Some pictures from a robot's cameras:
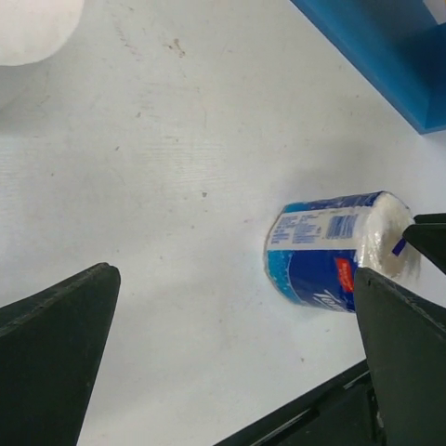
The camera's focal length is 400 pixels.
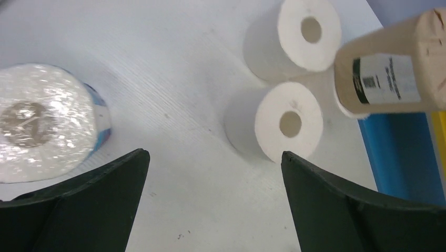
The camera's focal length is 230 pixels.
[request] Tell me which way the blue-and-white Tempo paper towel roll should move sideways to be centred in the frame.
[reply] right
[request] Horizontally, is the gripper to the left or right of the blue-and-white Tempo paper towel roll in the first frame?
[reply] left
